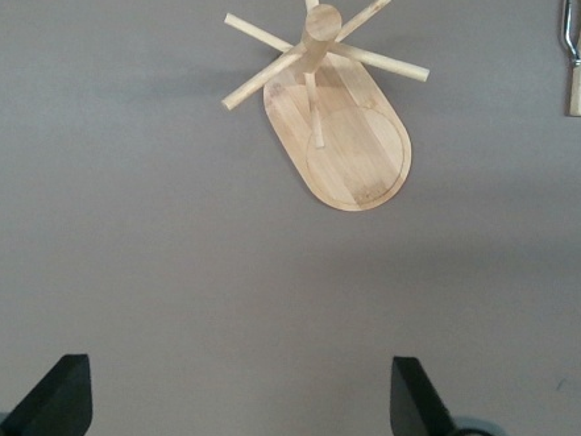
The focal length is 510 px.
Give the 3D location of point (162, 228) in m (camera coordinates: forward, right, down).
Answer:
(0.641, -0.161, 0.013)

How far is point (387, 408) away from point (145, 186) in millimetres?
429

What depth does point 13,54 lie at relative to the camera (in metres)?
0.60

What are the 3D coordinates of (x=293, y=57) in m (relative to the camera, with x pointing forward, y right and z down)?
(0.390, 0.002, -0.125)

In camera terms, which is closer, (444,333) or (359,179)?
(359,179)

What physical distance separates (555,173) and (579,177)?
31 millimetres

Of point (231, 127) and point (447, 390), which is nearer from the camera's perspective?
point (231, 127)

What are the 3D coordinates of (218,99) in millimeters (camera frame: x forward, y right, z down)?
(619, -89, -146)

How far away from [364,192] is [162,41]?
0.31 m

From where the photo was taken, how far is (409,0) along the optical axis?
0.61m

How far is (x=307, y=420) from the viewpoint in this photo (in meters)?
0.69

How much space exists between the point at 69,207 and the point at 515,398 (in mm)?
631

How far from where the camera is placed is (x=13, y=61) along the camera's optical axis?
0.60 m

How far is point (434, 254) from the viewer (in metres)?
0.66

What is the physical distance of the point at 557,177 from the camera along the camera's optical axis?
25.51 inches

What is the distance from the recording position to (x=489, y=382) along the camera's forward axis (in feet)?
2.25

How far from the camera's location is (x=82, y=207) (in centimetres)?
63.3

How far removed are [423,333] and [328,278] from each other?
144 mm

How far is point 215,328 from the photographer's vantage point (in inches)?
26.13

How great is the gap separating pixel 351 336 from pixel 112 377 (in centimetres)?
31.6

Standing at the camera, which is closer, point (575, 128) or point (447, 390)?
point (575, 128)
